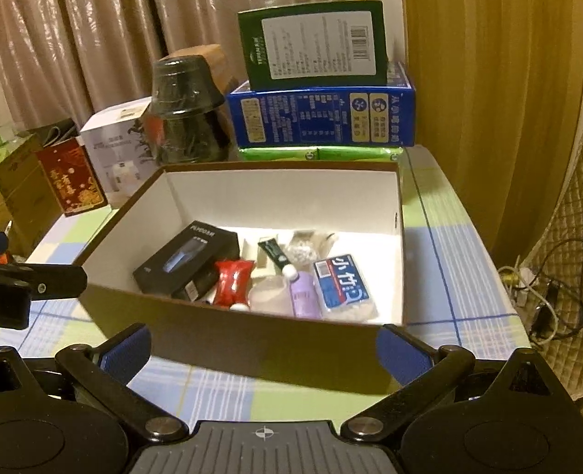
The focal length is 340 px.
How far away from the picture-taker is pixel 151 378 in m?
0.344

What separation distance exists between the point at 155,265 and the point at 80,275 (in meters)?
0.262

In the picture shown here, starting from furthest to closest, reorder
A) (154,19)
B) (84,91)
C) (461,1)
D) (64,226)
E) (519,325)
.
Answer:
(84,91), (154,19), (64,226), (461,1), (519,325)

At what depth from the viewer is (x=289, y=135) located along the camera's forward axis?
0.522 meters

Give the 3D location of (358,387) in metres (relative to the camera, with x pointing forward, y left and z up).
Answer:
(0.302, -0.066, -0.142)

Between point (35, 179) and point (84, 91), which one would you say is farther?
point (84, 91)

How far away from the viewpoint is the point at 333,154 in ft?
1.703

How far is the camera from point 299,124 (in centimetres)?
50.5

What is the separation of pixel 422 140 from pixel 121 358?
2.462 ft

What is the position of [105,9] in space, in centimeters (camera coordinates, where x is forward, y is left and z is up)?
(115.0, 82.0, 105.2)

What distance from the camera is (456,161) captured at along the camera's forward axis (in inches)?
28.95

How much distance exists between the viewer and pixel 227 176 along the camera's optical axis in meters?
0.480

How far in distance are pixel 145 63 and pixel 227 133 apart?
3.762 ft

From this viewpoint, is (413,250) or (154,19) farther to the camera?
(154,19)

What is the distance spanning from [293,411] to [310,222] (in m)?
0.273

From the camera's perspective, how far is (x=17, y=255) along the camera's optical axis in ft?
3.335

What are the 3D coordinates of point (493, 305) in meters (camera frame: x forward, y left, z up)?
(0.370, -0.253, -0.083)

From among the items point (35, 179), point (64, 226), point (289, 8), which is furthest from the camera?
point (35, 179)

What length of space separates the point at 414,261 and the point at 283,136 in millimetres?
271

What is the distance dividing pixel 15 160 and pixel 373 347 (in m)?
1.401

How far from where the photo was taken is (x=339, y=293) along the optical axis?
1.238 ft

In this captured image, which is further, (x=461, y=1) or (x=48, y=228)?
(x=48, y=228)

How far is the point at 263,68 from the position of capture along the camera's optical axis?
1.514 ft
